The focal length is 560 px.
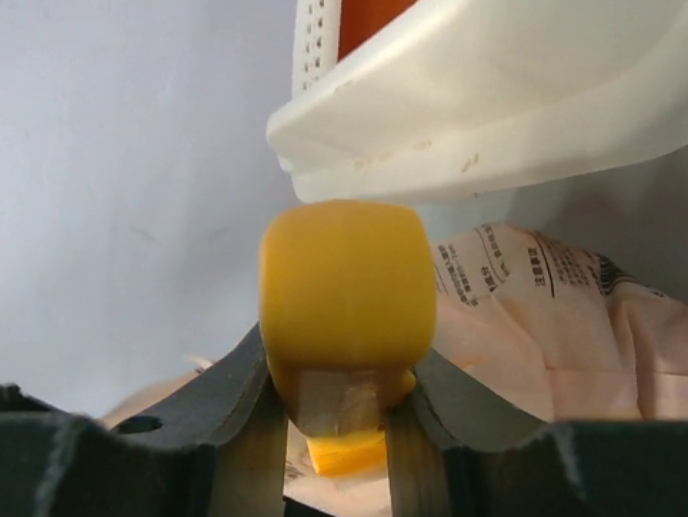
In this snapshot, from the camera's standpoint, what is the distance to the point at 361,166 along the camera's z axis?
0.317 metres

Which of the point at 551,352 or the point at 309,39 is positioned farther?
the point at 309,39

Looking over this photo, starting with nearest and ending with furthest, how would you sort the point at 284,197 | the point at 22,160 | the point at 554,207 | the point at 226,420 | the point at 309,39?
the point at 226,420, the point at 554,207, the point at 309,39, the point at 22,160, the point at 284,197

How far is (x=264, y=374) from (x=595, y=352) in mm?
185

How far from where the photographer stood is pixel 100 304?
747 millimetres

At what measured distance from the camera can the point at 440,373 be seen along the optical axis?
97 millimetres

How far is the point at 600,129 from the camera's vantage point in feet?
0.538

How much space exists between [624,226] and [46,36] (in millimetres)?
602

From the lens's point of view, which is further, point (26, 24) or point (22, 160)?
point (22, 160)

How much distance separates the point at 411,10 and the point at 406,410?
0.379 feet

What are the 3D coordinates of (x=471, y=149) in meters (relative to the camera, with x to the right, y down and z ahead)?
(0.050, -0.043, 0.221)

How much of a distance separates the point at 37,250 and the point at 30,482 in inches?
29.59

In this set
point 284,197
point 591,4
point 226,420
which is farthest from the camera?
point 284,197

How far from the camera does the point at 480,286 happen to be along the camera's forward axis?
242 millimetres

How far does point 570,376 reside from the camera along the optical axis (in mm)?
231

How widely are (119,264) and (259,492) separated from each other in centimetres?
70.9

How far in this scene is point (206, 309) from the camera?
80.2 cm

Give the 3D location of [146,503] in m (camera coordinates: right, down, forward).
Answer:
(-0.016, 0.020, 0.046)

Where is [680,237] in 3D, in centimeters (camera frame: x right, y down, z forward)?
(15.6, -1.0, 25.8)

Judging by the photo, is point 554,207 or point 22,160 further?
point 22,160

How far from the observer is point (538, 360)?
0.726 ft

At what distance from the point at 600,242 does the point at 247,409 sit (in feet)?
0.887

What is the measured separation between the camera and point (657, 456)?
0.109ft
